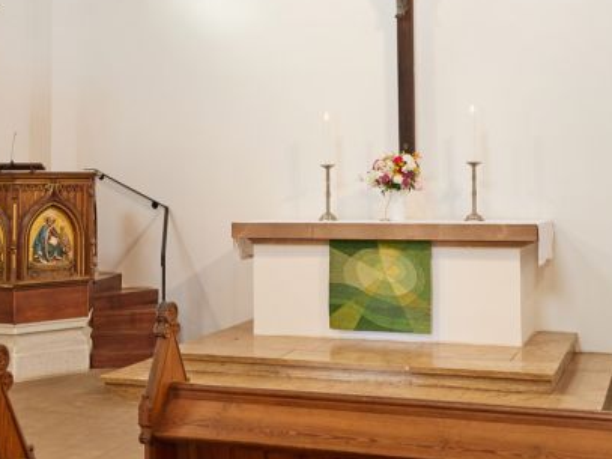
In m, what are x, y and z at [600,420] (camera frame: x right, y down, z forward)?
(0.75, 0.48, 2.28)

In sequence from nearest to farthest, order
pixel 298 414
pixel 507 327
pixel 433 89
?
pixel 298 414 → pixel 507 327 → pixel 433 89

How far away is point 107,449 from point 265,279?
6.27ft

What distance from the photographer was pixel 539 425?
2342 mm

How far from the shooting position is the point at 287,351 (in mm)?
5691

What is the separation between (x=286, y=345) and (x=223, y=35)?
281 cm

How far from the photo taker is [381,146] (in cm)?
682

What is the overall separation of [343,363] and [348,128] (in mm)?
2253

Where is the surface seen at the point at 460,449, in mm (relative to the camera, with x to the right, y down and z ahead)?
(410, 575, 2383)

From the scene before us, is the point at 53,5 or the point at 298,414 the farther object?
the point at 53,5

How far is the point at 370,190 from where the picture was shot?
6.89 m

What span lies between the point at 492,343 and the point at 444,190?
1.43 metres

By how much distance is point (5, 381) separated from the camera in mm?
2113

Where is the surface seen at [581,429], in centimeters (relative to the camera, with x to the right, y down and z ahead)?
(71, 51, 230)

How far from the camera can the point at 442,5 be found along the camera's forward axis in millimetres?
6657

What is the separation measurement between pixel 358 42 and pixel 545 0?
4.80ft

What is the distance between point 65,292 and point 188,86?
2.02 m

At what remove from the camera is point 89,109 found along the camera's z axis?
7.79 metres

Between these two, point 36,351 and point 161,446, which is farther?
point 36,351

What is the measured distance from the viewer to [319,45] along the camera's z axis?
7.00 m

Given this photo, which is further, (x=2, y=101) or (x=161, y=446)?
(x=2, y=101)

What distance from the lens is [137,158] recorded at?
300 inches

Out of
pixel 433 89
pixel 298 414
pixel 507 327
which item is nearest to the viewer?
pixel 298 414
